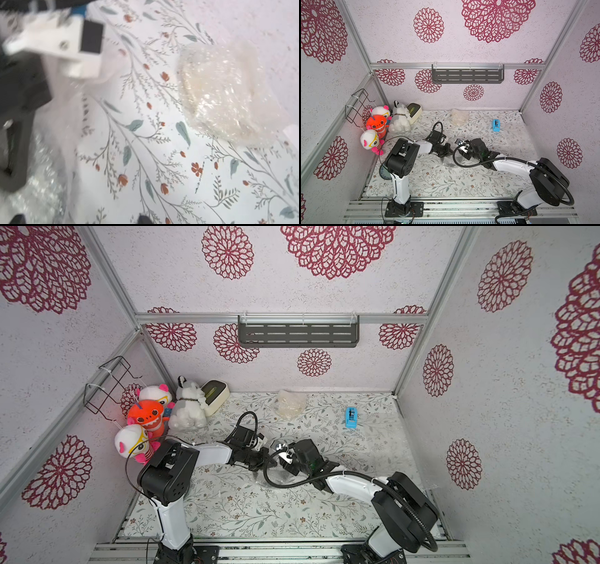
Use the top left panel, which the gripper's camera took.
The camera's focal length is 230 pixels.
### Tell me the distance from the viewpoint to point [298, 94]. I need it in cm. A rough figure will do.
Roughly 50cm.

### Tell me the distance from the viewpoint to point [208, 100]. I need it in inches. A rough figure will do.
Roughly 15in.

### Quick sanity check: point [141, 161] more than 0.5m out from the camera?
No.

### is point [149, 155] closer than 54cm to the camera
Yes.

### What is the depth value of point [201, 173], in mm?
Roughly 319mm.

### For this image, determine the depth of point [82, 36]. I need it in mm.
Roughly 170mm.

